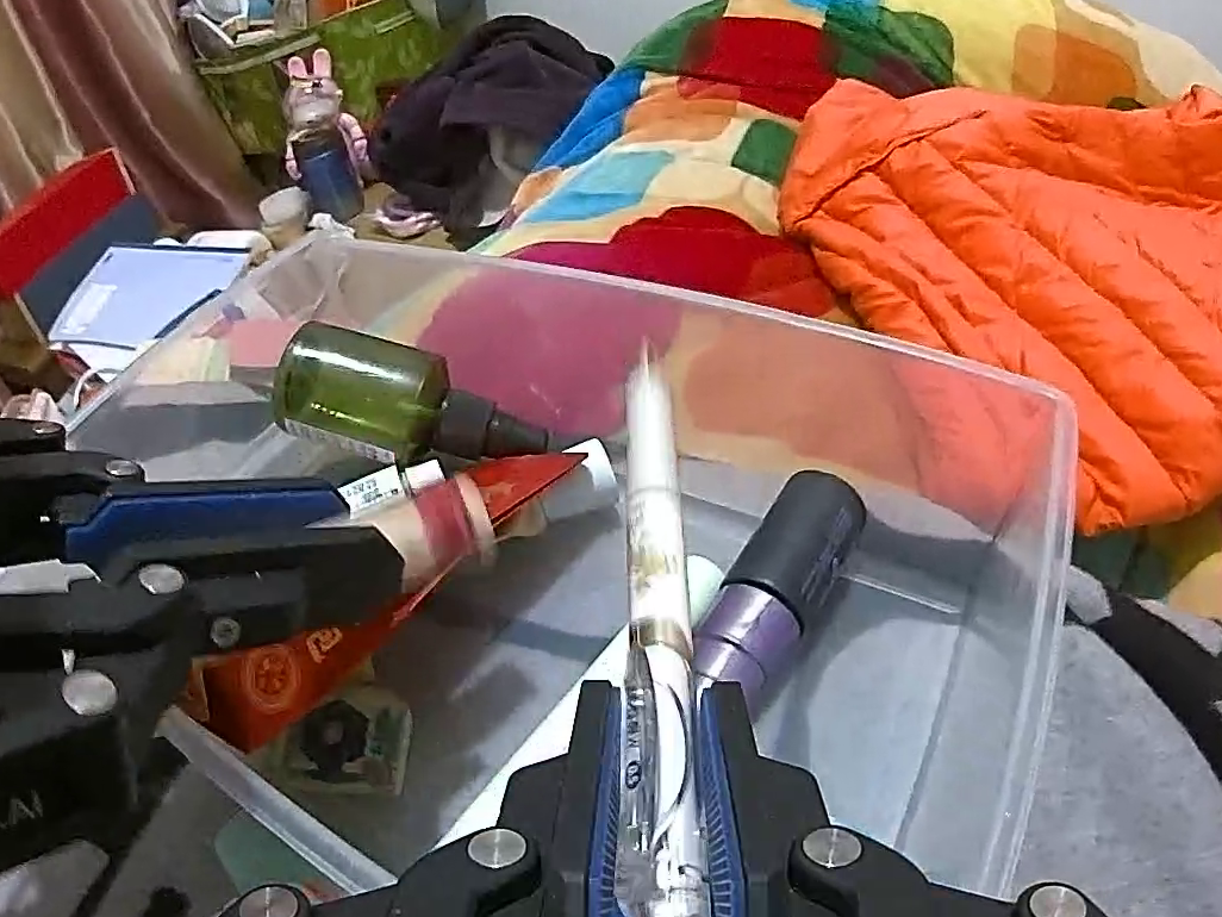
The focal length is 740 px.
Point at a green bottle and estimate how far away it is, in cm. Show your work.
Position in the image: (350, 388)
Opposite edges: (397, 462), (431, 354)
Size in the image = √((431 - 397)² + (462 - 354)²) = 113 px
Physical size ≈ 3.7 cm
Distance from the camera = focal length × physical size / size in the image = 740 × 3.7 / 113 = 24.2 cm
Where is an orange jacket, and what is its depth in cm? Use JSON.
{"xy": [1143, 264], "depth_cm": 33.4}
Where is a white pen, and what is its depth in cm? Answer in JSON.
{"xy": [654, 523], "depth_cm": 13.7}
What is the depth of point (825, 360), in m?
0.18
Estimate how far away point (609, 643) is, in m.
0.20
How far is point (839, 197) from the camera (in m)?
0.45
